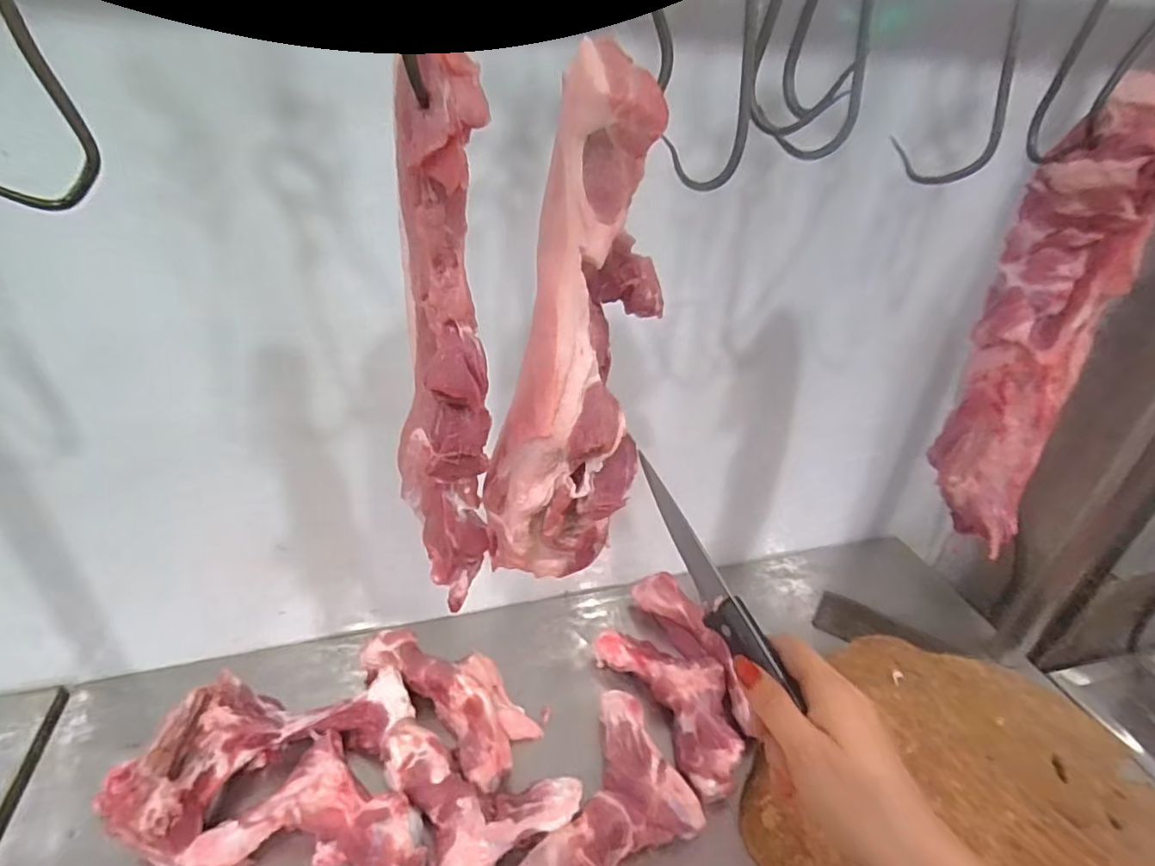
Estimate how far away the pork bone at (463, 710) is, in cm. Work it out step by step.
Edge pixels: (374, 637), (508, 775)
Actual span ≈ 28.2 cm
Span in the image = √((508 − 374)² + (775 − 637)²) = 192 px
Focal length ≈ 580 px
Depth = focal length × actual span / span in the image = 580 × 28.2 / 192 = 85.2 cm
